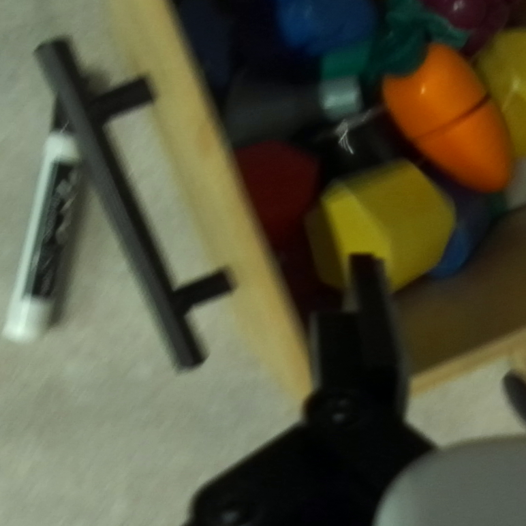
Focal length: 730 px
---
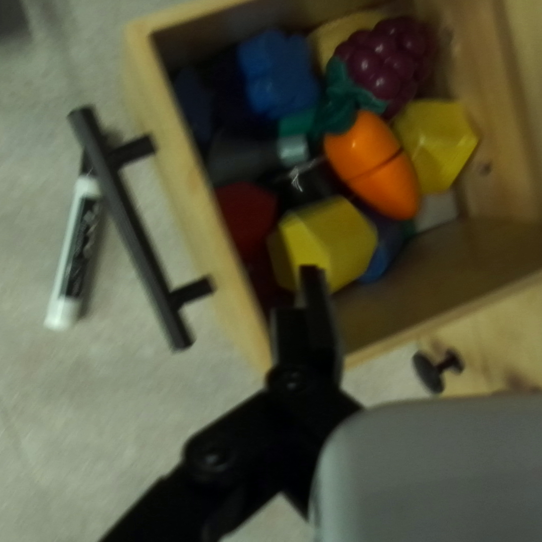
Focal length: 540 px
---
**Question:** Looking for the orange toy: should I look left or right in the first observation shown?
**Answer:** right

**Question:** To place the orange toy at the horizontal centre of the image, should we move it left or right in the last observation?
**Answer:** left

